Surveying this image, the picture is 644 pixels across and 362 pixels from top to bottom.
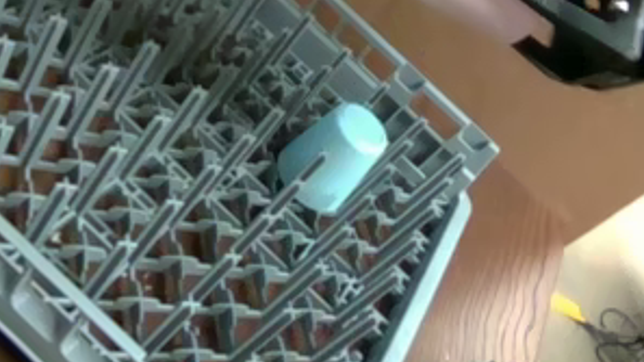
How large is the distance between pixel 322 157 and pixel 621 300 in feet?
8.154

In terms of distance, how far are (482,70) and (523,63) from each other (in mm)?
53

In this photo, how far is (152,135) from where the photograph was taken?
52.1 cm

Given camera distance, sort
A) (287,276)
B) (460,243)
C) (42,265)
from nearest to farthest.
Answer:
(42,265)
(287,276)
(460,243)

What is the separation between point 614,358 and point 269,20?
7.126ft

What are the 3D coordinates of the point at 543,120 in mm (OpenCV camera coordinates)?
(284, -79, 921)

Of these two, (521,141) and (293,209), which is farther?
(521,141)

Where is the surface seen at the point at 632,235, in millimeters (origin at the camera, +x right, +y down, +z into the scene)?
(1359, 237, 3158)

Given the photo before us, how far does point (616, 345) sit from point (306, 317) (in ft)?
7.499

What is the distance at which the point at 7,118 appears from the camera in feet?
1.672

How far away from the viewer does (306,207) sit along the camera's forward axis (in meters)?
0.648

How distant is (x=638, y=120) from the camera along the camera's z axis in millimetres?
873

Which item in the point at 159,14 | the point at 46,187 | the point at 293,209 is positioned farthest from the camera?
the point at 159,14

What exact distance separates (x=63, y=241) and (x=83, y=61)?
17.9 centimetres

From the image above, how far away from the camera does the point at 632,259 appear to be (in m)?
3.029

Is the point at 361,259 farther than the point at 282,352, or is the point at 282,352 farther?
the point at 361,259

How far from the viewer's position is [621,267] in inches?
114.62

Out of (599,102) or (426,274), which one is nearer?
(426,274)

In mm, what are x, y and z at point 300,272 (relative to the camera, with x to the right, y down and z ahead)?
(-19, 75, 589)

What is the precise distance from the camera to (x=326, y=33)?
0.765 meters

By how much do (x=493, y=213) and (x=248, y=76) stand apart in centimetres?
37.0

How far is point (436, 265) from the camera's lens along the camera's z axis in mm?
699

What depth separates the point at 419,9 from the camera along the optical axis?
0.917 metres
